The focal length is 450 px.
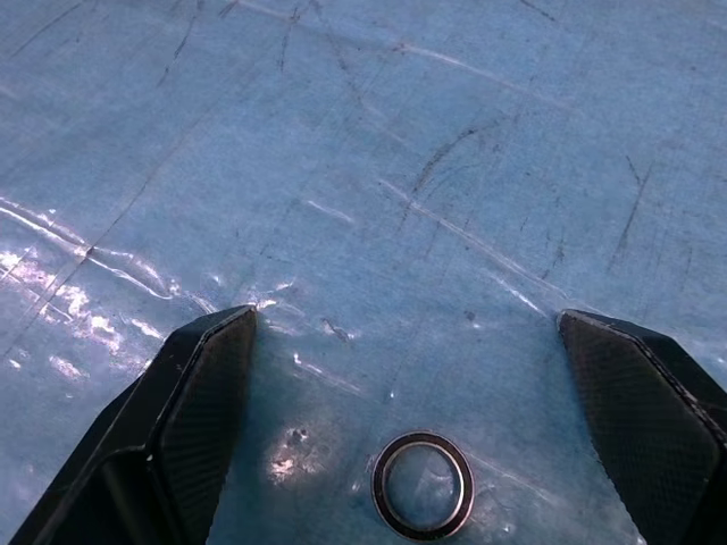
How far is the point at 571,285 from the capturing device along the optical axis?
0.11 metres

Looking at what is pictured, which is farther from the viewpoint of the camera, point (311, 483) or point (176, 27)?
point (176, 27)

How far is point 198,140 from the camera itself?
13.3 cm

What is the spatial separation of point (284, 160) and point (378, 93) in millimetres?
38

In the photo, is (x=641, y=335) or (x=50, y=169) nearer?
(x=641, y=335)

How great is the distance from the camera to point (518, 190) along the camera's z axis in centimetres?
12.5

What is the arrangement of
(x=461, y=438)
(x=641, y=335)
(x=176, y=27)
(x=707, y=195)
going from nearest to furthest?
1. (x=641, y=335)
2. (x=461, y=438)
3. (x=707, y=195)
4. (x=176, y=27)

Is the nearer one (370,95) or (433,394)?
(433,394)

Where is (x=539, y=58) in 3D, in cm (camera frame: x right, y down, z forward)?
(6.0, -7.2, 14.7)

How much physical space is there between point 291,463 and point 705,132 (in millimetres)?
150

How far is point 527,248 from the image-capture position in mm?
117

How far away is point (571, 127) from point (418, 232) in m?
0.06

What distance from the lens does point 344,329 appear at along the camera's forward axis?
108 mm

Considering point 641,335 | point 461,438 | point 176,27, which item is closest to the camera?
point 641,335

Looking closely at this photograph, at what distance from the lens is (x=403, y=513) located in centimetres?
9.2

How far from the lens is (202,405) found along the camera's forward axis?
0.07 metres

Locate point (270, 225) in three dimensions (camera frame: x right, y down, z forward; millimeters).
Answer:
(-23, -13, 120)

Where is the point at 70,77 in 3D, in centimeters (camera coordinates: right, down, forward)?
(-9.4, -6.4, 14.4)

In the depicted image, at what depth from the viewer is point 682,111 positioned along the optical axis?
0.14m

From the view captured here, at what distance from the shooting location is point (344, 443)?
100 millimetres

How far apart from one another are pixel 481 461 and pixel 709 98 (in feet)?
0.44

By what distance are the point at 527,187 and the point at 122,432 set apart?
0.369ft

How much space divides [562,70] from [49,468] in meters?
0.18
